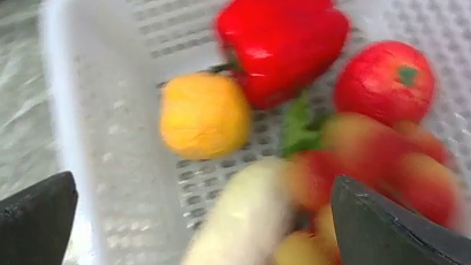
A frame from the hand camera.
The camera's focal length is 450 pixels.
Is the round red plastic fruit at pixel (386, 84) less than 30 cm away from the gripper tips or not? Yes.
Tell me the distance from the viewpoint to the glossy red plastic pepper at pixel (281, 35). The camera is 28.9 cm from the glossy red plastic pepper at pixel (281, 35).
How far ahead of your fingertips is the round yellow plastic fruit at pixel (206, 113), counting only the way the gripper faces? Around 11.2 cm forward.
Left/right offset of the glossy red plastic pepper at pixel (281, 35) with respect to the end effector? Just about 4.5 cm to the right.
